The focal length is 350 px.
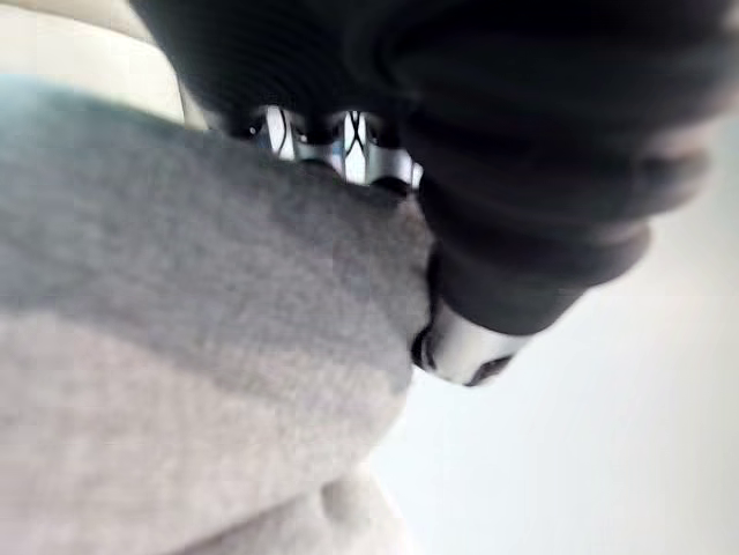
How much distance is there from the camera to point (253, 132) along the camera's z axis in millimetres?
85

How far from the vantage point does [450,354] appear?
0.287 ft

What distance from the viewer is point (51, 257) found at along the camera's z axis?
59mm

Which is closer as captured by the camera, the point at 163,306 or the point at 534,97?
the point at 534,97

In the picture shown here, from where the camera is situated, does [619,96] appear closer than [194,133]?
Yes

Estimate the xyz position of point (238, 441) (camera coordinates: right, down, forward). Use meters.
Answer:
(-0.029, 0.032, 0.072)

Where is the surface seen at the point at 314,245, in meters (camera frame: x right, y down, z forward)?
(-0.014, -0.009, 0.075)

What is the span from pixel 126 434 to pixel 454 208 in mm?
71

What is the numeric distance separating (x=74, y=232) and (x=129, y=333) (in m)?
0.020

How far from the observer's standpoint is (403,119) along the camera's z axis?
2.33 inches

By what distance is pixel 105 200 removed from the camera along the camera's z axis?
6.4cm

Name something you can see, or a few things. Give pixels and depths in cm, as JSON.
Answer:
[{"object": "cloth", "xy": [290, 231], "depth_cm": 7.4}]

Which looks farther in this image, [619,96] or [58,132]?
[58,132]

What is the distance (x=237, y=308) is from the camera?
0.074 meters

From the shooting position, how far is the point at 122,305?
2.54 inches

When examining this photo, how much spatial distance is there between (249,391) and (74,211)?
1.81 inches

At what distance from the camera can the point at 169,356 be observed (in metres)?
0.068

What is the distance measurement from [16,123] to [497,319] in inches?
3.78
